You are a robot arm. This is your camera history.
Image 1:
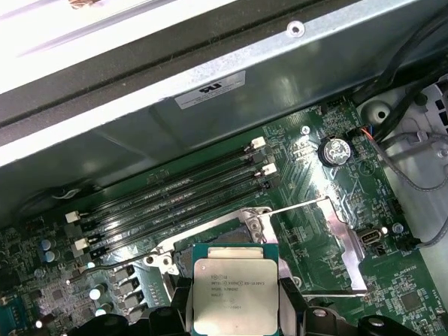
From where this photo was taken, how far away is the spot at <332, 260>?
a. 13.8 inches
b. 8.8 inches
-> b
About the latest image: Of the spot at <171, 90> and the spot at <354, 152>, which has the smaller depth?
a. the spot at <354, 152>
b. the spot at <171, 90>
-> b
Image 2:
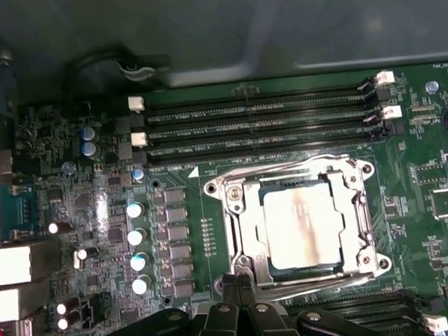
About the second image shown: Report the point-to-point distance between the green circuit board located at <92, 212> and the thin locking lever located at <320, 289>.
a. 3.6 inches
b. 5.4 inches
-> b
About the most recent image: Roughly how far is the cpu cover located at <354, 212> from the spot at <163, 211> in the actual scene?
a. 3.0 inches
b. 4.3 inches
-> b
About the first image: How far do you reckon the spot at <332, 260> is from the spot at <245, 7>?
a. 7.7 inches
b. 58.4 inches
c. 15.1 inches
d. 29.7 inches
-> a
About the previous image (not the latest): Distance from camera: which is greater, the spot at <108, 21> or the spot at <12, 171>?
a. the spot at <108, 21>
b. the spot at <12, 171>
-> a
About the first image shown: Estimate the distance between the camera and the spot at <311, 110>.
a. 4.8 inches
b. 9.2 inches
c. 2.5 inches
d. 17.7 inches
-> b
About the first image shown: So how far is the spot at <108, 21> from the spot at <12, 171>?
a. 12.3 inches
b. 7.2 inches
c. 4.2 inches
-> b
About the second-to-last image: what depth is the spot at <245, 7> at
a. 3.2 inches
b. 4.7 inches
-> a
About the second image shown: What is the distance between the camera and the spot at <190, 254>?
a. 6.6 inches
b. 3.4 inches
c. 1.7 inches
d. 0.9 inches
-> a
